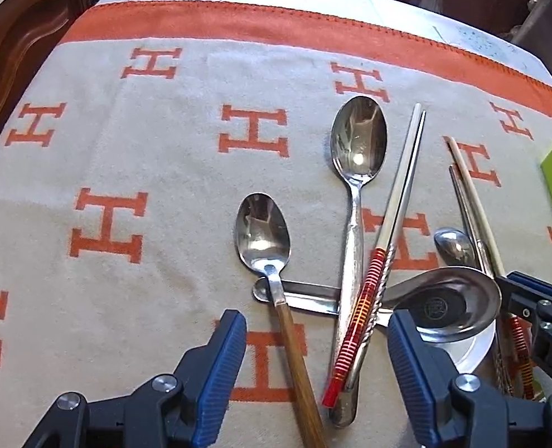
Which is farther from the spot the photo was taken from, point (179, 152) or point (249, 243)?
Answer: point (179, 152)
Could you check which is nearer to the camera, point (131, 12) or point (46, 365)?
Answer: point (46, 365)
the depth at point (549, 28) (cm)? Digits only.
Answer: 63
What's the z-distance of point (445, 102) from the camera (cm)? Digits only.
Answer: 27
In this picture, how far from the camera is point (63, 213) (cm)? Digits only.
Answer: 18
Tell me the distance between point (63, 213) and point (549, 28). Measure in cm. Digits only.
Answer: 116
